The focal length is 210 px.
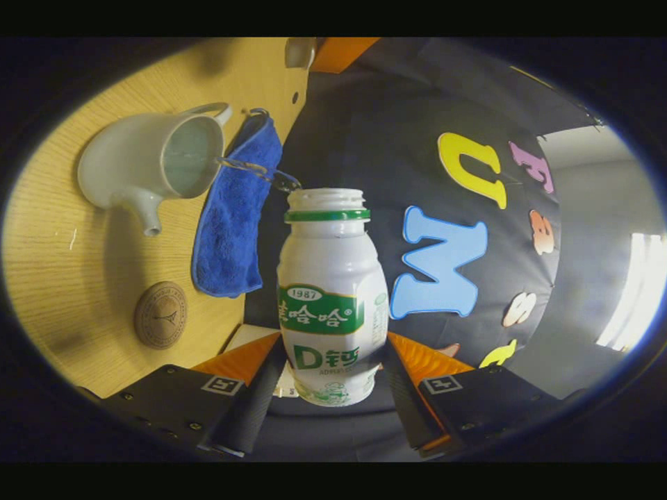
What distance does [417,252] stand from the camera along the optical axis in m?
0.52

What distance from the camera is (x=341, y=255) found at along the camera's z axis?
9.3cm

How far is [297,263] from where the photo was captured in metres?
0.09

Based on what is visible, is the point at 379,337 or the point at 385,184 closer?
the point at 379,337

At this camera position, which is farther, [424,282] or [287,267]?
[424,282]

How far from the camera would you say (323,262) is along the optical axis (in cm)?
9.2

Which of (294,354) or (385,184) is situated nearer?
(294,354)

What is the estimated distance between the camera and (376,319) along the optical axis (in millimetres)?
104

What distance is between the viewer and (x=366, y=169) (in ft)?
1.69

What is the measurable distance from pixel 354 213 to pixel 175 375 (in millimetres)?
121

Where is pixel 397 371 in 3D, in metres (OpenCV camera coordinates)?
(0.036, 0.071, 0.089)

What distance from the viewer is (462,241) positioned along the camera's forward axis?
1.708 feet

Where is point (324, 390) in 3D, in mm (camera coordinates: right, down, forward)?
(-4, 101, 104)

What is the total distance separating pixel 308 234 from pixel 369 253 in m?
0.03

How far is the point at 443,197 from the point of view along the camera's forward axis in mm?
512

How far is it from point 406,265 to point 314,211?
0.48 m

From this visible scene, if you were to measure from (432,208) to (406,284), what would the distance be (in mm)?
244
